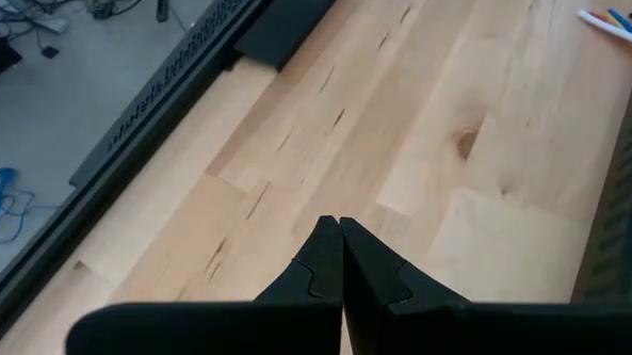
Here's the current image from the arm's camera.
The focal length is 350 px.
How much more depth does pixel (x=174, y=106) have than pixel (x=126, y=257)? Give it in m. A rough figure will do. Roughly 0.04 m.
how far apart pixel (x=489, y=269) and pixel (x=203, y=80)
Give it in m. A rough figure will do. Roughly 0.27 m.
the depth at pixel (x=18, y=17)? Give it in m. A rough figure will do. Roughly 1.88 m.
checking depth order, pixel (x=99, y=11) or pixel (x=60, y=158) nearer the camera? Pixel (x=60, y=158).
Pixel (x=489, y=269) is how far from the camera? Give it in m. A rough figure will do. Roughly 0.21 m.
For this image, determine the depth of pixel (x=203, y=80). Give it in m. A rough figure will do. Roughly 0.31 m.
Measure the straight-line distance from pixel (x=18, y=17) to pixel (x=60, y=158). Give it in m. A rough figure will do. Roughly 1.10 m.
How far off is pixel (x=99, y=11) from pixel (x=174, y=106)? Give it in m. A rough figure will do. Roughly 2.10 m.
